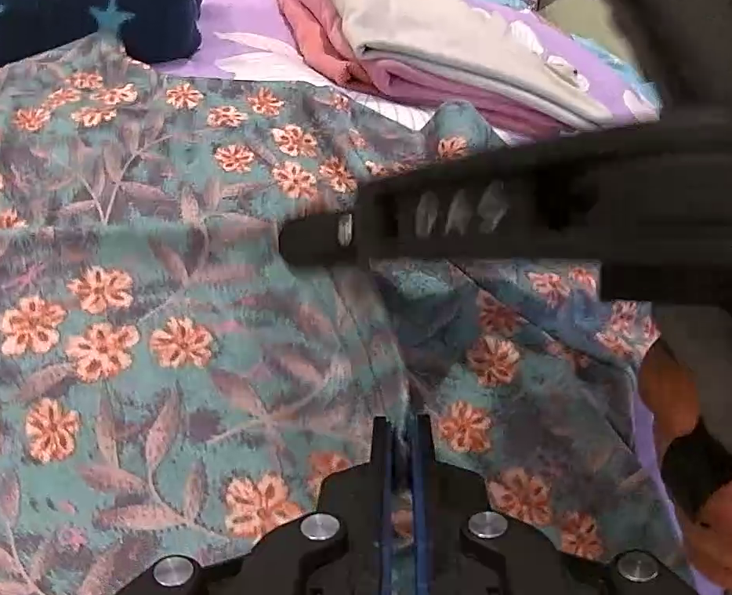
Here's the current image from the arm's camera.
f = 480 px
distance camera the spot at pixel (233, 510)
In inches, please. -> Approx. 4.3 inches
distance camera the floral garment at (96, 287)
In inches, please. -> Approx. 5.2 inches
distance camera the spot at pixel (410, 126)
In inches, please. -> Approx. 9.5 inches
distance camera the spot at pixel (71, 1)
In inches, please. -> Approx. 7.4 inches
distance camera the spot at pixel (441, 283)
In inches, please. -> Approx. 6.8 inches
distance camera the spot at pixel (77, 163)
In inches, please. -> Approx. 6.1 inches
